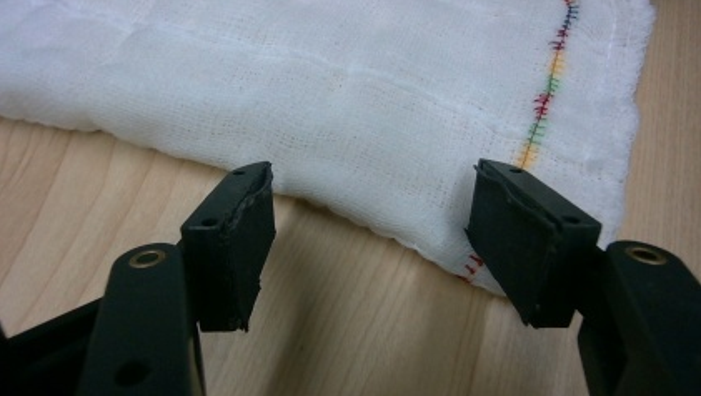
- quick q: the surface at x=272, y=313 under 200 mm from the cam?
- yep
- From this vantage point, how far off is the coloured stitching near x=543, y=105 (millimeters)?
- 112 mm
- Measure the straight-line distance from the coloured stitching near x=543, y=105 to the surface at x=405, y=373. Answer in millimeters.
- 89 mm
- So how far away from us is the surface at x=39, y=243 in this picture (millimeters)?
- 107 mm
- Which has the larger distance to the camera, the surface at x=405, y=373 or the surface at x=578, y=110?
- the surface at x=578, y=110
